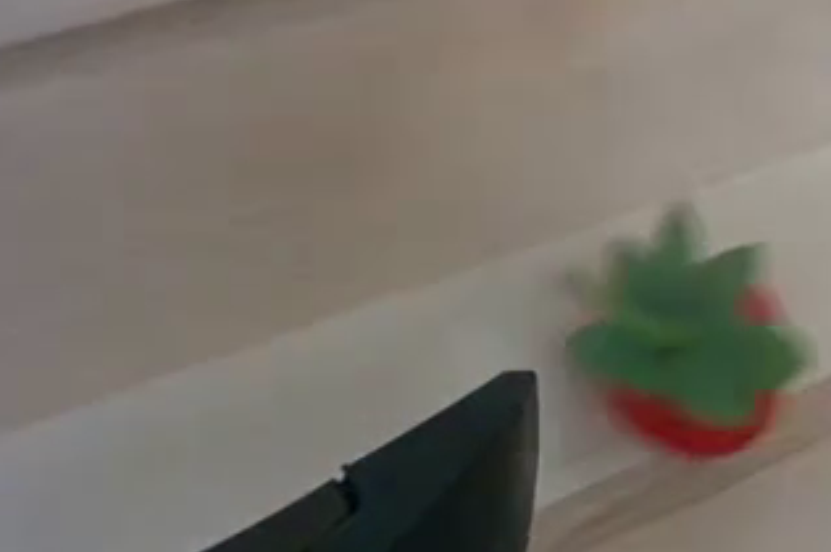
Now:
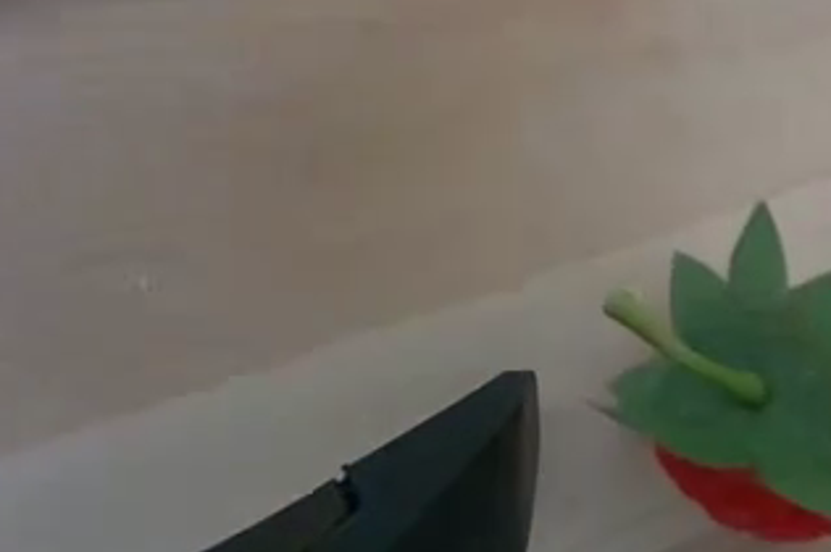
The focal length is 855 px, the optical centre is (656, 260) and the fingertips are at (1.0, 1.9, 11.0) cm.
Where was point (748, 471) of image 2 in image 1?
[674, 400]
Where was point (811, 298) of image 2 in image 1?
[712, 272]
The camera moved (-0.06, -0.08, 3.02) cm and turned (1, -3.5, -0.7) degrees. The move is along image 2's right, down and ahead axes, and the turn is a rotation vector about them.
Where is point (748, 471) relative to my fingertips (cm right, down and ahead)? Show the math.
In image 1: (674, 400)
Lens distortion: small
Without the rotation = (674, 400) rotated by (-1, 3.5, 0.7) degrees = (725, 416)
Disparity in y = 416 - 471 = -55 px
Pixels from centre = 416 - 260 = 156 px
Depth = (focal length · move down - pixels from centre · move ahead) / disparity = (855 · (-0.08) - 156 · 3.02) / (-55) = (-68.4 - 471.12) / (-55) = -539.52 / (-55) = 9.8 cm
Right of the camera = (x - centre x) · depth / focal length = (748 - 656) · 9.8 / 855 = 1.1 cm
Down from the camera = (y - centre y) · depth / focal length = (471 - 260) · 9.8 / 855 = 2.4 cm
Offset = (right, down, depth) - fingertips = (1.1, 2.4, 9.8) - (1.0, 1.9, 11.0) = (0.1, 0.5, -1.2) cm
Between the fingers? yes
